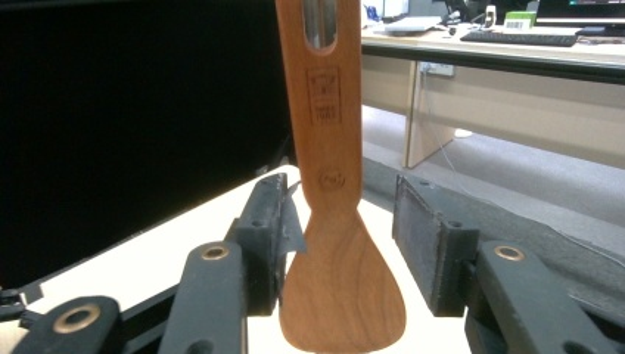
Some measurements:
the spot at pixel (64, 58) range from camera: 583 millimeters
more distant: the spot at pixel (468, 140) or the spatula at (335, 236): the spot at pixel (468, 140)
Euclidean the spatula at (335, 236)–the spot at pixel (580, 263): 1614 millimeters
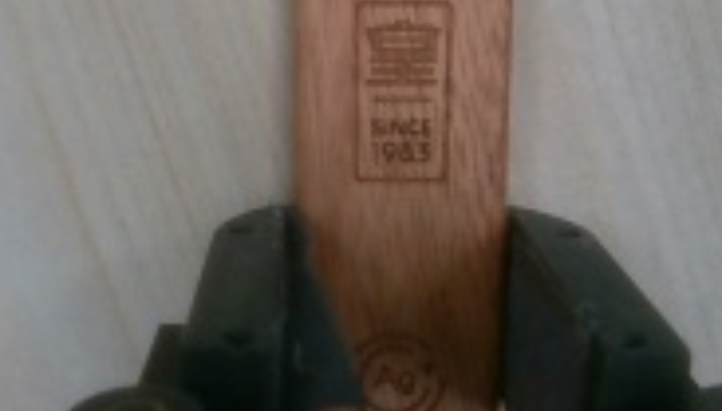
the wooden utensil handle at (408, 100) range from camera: 90 millimeters
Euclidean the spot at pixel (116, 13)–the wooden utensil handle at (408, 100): 42 millimeters
